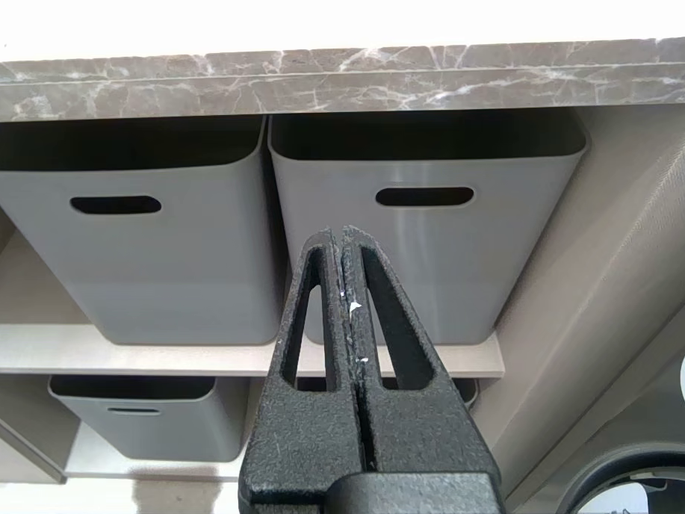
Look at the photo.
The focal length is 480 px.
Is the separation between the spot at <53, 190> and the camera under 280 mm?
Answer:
No.
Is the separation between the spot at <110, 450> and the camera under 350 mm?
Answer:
No.
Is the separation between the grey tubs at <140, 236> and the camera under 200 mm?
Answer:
No.
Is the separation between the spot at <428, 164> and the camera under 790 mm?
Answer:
Yes.
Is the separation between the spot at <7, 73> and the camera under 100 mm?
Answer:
No.
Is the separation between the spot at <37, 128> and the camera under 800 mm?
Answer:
Yes.
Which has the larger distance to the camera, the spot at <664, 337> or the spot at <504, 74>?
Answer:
The spot at <664, 337>.
